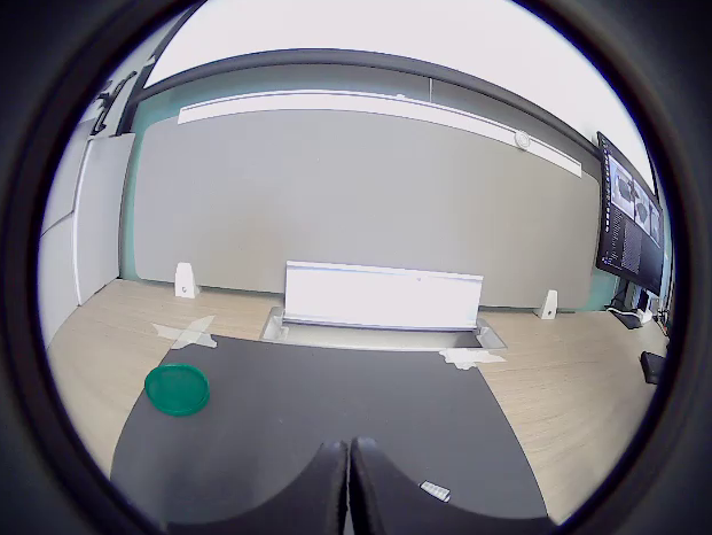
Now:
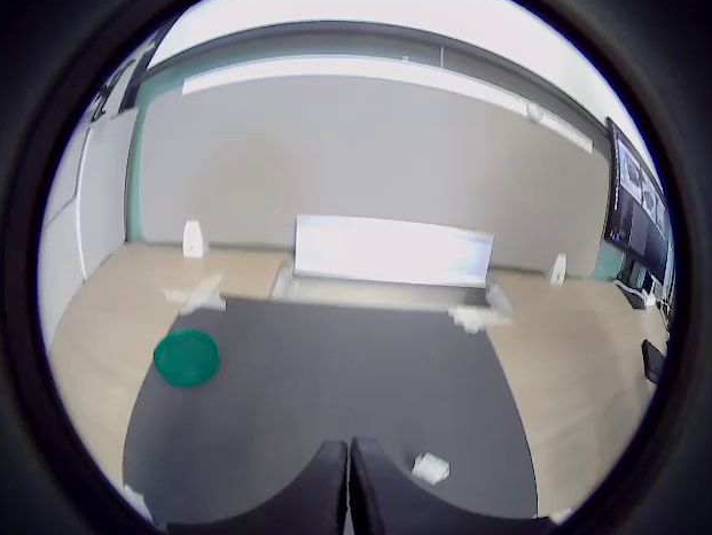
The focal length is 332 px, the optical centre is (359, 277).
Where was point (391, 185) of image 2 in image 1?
[380, 229]
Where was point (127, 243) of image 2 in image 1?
[121, 279]
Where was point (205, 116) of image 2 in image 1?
[199, 152]
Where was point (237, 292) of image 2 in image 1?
[228, 334]
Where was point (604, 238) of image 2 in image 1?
[596, 266]
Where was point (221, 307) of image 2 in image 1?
[213, 344]
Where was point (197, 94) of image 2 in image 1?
[193, 124]
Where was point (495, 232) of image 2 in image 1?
[484, 273]
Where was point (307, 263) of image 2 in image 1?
[297, 307]
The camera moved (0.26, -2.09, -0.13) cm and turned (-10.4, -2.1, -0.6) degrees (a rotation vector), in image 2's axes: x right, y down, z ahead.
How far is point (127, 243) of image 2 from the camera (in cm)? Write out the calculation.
Match in image 1: (121, 279)
Lens distortion: too large to triangulate
Estimated depth ≈ 50.4 cm
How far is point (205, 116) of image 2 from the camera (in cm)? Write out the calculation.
Match in image 1: (199, 152)
Lens distortion: too large to triangulate
Estimated depth ≈ 36.4 cm
